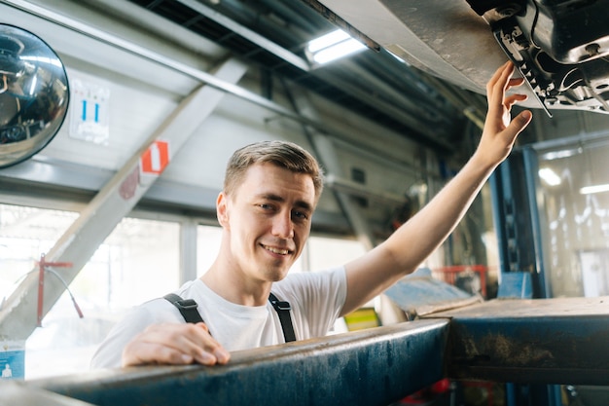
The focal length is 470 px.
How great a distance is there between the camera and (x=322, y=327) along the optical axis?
1465 mm

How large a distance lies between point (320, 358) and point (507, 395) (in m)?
1.68

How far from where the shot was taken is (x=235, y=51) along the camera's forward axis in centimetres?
411

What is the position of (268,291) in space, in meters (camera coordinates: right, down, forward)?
(-0.10, 0.24, 1.29)

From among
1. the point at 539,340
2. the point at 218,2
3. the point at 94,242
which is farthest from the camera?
the point at 218,2

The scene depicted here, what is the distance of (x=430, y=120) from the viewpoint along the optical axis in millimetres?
6461

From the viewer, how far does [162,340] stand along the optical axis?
68 cm

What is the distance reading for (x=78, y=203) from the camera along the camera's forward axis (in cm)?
306

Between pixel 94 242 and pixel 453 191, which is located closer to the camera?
pixel 453 191

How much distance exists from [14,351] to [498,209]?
8.84 feet

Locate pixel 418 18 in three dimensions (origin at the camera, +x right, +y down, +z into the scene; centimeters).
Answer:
(22, -35, 89)

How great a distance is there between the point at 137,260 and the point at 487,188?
203 inches

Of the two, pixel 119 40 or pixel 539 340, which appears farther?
pixel 119 40

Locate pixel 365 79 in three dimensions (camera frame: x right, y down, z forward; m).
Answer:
(0.64, -1.30, 4.97)

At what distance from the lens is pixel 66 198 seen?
3.00 meters

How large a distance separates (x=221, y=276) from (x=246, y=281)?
78 mm

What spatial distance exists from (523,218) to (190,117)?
2.38m

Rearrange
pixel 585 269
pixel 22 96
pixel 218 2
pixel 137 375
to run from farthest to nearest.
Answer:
pixel 585 269 > pixel 218 2 > pixel 22 96 > pixel 137 375

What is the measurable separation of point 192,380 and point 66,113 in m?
2.65

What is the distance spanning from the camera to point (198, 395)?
24.6 inches

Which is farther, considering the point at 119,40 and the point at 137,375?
the point at 119,40

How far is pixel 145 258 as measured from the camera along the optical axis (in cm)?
340

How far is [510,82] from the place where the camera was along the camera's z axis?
45.1 inches
